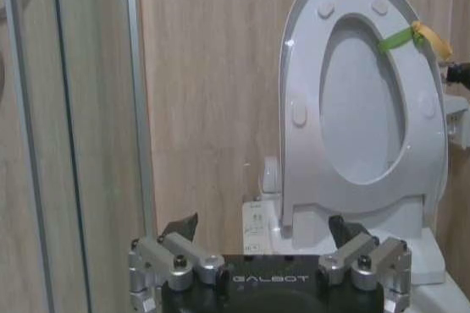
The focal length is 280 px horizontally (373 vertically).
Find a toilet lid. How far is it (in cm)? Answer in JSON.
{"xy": [362, 116], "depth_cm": 67.1}
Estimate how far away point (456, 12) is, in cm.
91.4
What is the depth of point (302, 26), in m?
0.631
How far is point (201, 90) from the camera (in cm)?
90.9
